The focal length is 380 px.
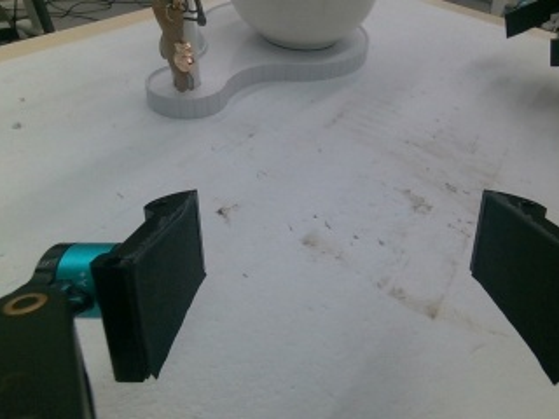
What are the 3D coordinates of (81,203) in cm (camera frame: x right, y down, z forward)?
(-10.6, -0.3, 21.0)

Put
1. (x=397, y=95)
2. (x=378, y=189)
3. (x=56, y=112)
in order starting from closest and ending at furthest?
(x=378, y=189) < (x=56, y=112) < (x=397, y=95)

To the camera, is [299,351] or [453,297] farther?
[453,297]

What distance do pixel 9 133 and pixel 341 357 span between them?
243 millimetres

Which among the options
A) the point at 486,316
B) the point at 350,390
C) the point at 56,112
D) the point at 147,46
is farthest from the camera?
the point at 147,46

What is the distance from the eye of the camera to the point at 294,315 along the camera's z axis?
0.557 feet

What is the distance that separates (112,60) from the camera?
0.33 m

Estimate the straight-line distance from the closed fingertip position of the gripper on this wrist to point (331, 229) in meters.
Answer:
0.10

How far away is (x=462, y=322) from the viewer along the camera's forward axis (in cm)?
17.1

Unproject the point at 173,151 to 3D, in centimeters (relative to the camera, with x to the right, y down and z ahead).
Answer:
(-6.7, -3.8, 24.8)

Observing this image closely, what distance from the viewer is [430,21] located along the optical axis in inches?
18.67

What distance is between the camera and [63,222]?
0.20m

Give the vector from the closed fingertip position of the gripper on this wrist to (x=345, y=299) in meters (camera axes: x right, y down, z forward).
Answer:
(0.014, 0.035, 0.064)

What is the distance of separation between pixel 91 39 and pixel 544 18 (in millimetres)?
412

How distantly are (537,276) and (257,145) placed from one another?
0.662ft

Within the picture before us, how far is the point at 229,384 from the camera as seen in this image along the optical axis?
0.483 feet

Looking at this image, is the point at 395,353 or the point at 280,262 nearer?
the point at 395,353

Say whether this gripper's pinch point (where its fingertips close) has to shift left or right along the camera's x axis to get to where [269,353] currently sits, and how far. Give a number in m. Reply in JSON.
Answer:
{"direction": "left", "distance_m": 0.021}

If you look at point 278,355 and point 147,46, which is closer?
point 278,355

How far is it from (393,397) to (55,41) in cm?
38.9

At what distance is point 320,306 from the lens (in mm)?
174

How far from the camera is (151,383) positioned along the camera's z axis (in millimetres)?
147

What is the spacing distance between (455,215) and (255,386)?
151 mm

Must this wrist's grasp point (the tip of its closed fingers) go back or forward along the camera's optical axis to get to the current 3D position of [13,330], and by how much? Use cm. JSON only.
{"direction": "back", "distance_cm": 5.3}

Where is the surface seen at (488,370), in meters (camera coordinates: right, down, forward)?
(0.089, 0.069, 0.155)

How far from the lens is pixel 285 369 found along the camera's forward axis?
0.15 metres

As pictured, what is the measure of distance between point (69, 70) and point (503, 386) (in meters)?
0.36
